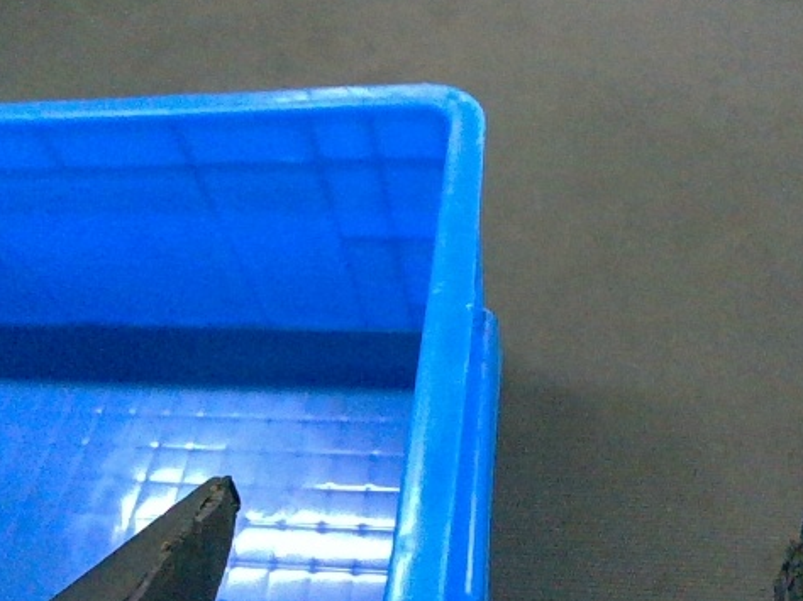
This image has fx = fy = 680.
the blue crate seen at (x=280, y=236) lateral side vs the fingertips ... left
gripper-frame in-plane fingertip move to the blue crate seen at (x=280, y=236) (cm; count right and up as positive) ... -9.5, -5.6
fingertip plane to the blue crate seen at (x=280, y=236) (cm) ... 24.7
